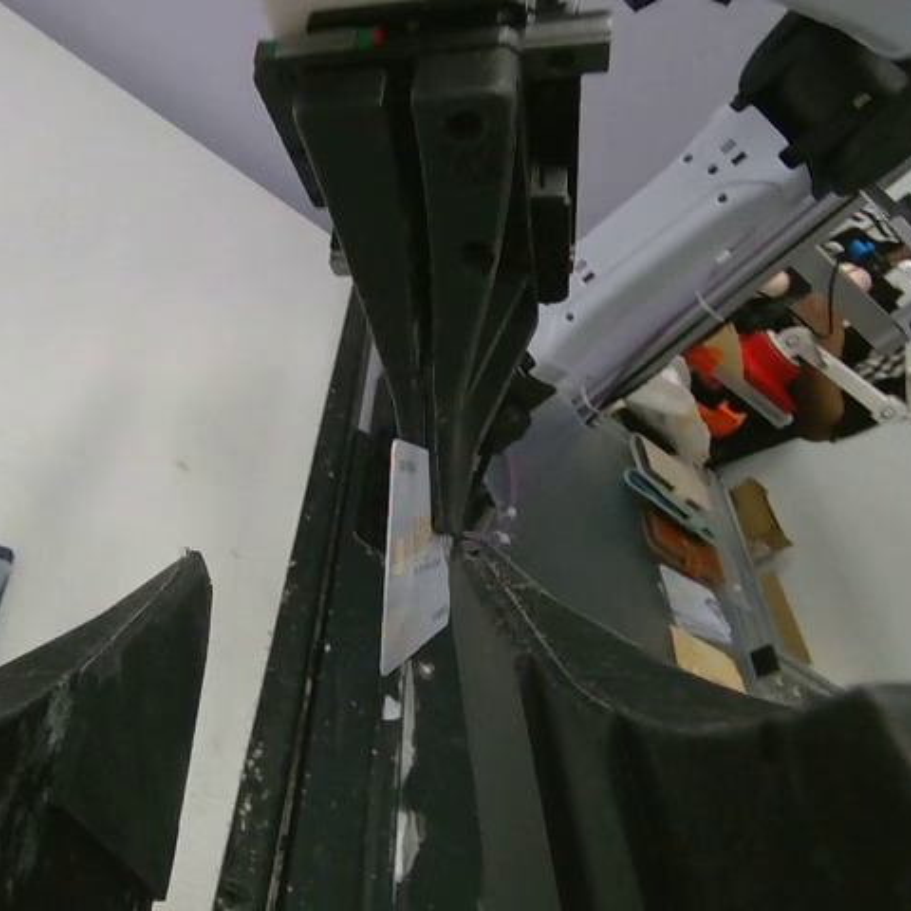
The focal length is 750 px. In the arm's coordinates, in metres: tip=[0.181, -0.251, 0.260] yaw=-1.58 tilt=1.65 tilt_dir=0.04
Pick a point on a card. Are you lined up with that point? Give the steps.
Card: pixel (416, 589)
Spot straight below the gripper: (11, 877)
Offset right in the image: about 0.042 m
Offset up in the image: about 0.023 m
Image right, in the arm's axes = (cos(yaw), sin(yaw)) = (cos(-1.58), sin(-1.58)) = (-0.009, -1.000)
Image up, in the arm's axes = (-sin(yaw), cos(yaw)) = (1.000, -0.009)
Move = offset right * image right + offset up * image up = 0.042 * (-0.009, -1.000) + 0.023 * (1.000, -0.009) = (0.023, -0.042) m
Goal = tip + move = (0.181, -0.251) + (0.023, -0.042) = (0.204, -0.293) m
Length of the move = sqrt(0.023^2 + (-0.042)^2) = 0.048 m
Lined up (within 0.02 m)? 0.048 >= 0.02, so no
